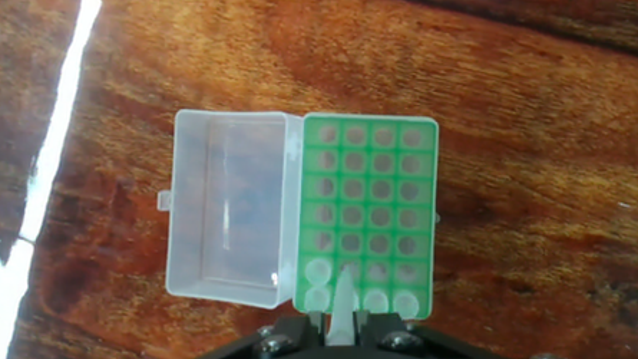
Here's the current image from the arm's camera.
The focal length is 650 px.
(1) Say whether the point at column 82, row 318 is located less than 270 millimeters from the camera that shot this. (yes/no)
Solution: no
(2) Say whether the point at column 349, row 101 is located less than 400 millimeters from the camera that shot this. (yes/no)
Solution: no
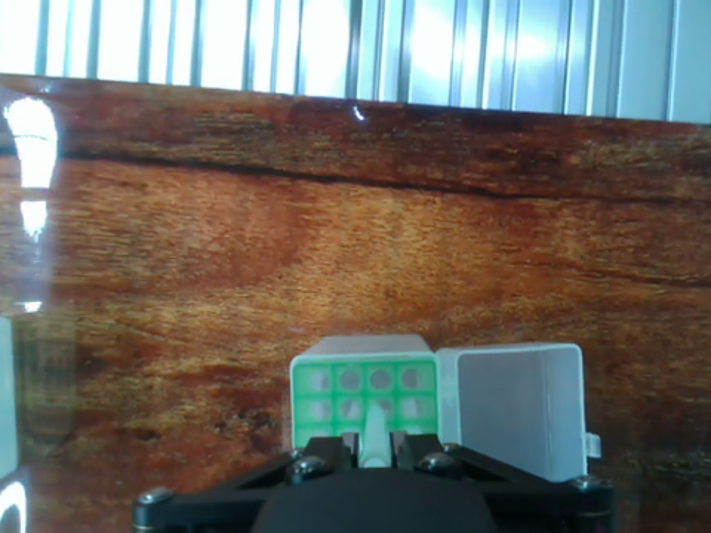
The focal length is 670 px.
(3) Say whether the point at column 600, row 196 is located less than 800 millimeters from the camera that shot this. (yes/no)
Solution: yes
(4) Say whether the point at column 55, row 68 is located less than 200 millimeters from the camera that shot this. (yes/no)
Solution: no
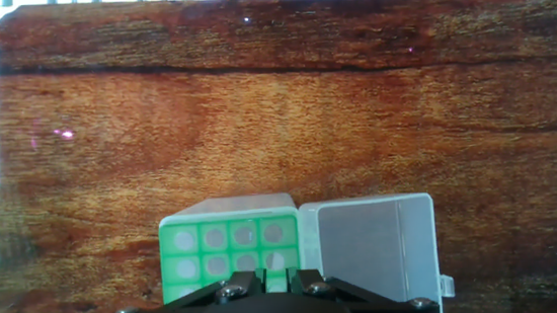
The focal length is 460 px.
(5) Say whether the point at column 449, row 97 is located less than 800 millimeters from the camera that shot this. (yes/no)
Solution: yes
(6) Say whether the point at column 31, row 144 is located less than 200 millimeters from the camera that shot this. (yes/no)
Solution: no
